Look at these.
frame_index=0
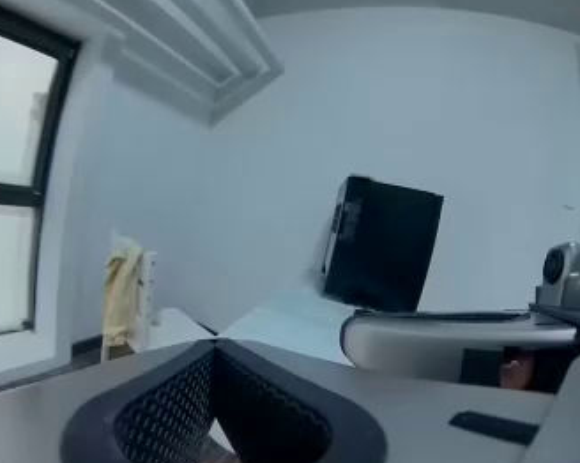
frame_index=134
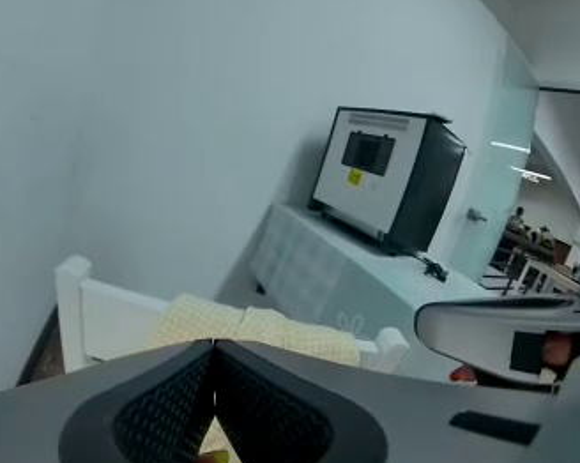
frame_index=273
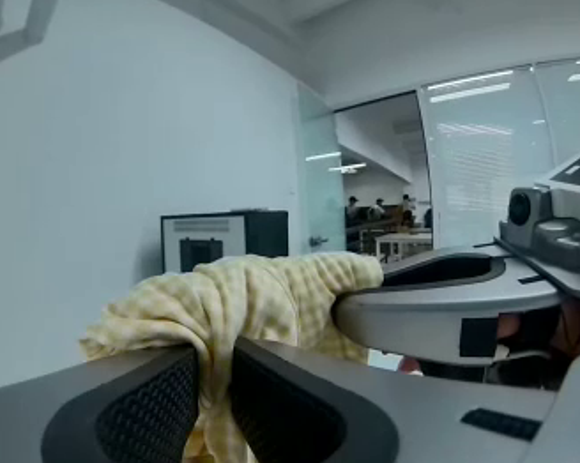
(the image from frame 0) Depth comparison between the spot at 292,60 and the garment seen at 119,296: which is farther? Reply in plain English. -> The spot at 292,60 is further.
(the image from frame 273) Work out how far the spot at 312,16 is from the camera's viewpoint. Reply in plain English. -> Depth: 250.5 cm.
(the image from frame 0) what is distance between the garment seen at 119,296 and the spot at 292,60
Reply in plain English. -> About 178.8 cm, straight-line.
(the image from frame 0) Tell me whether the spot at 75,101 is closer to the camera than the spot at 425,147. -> yes
